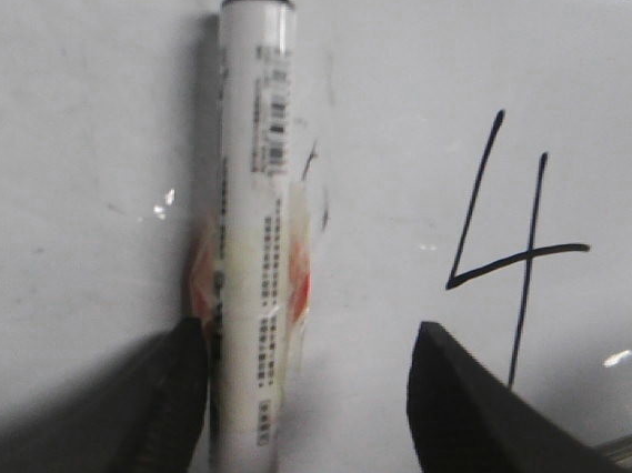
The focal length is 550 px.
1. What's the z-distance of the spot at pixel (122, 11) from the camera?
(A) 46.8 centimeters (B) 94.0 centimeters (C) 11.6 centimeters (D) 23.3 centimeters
C
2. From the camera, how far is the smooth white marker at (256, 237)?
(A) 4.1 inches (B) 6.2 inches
A
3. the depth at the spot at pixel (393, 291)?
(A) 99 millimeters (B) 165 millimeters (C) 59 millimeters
B
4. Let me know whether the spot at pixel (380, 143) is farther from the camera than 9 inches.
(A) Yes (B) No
B
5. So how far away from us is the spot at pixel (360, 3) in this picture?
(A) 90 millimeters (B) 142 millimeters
B
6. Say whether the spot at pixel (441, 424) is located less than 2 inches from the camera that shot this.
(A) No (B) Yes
A
